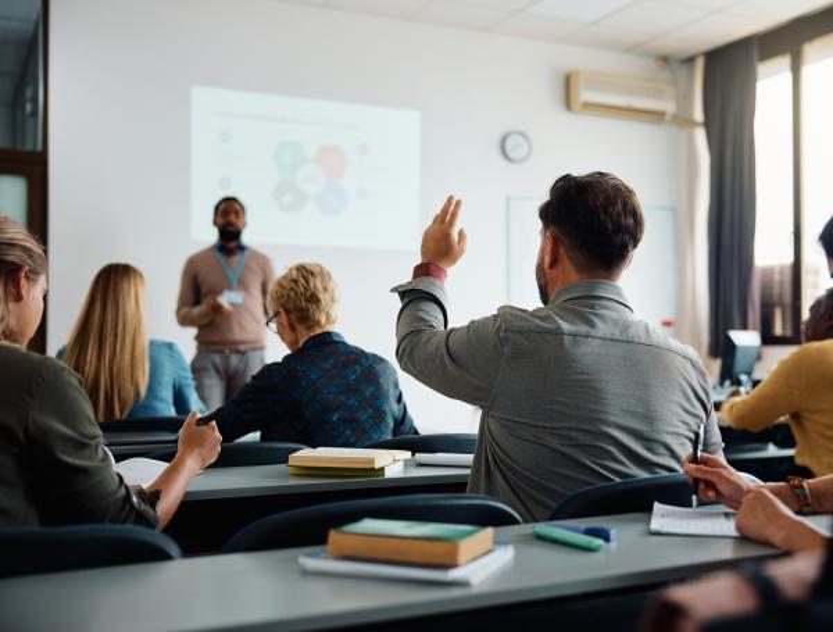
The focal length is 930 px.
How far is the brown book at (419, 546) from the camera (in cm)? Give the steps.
Opposite edges: (327, 537), (491, 548)
True size parallel to the image plane ~ 20.6 cm
Size in the image = sqrt((491 - 327)**2 + (548 - 537)**2) = 164 px
Distance from the camera = focal length * true size / size in the image = 930 * 20.6 / 164 = 116.8 cm
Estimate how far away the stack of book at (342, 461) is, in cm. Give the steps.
Opposite edges: (287, 459), (409, 458)
True size parallel to the image plane ~ 29.3 cm
Size in the image = sqrt((409 - 287)**2 + (459 - 458)**2) = 122 px
Distance from the camera = focal length * true size / size in the image = 930 * 29.3 / 122 = 223.4 cm
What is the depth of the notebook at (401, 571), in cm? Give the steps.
Opposite edges: (300, 567), (513, 559)
True size parallel to the image plane ~ 26.0 cm
Size in the image = sqrt((513 - 300)**2 + (567 - 559)**2) = 213 px
Distance from the camera = focal length * true size / size in the image = 930 * 26.0 / 213 = 113.5 cm
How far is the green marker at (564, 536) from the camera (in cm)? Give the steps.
Opposite edges: (532, 528), (604, 546)
True size parallel to the image plane ~ 10.5 cm
Size in the image = sqrt((604 - 532)**2 + (546 - 528)**2) = 74 px
Distance from the camera = focal length * true size / size in the image = 930 * 10.5 / 74 = 132.0 cm
